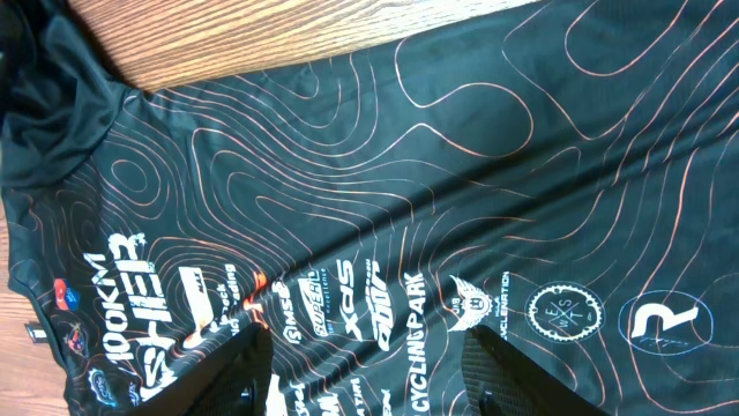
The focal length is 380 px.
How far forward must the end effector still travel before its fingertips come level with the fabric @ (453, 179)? Around 14.8 centimetres.
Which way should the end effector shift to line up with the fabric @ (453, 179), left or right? Right.
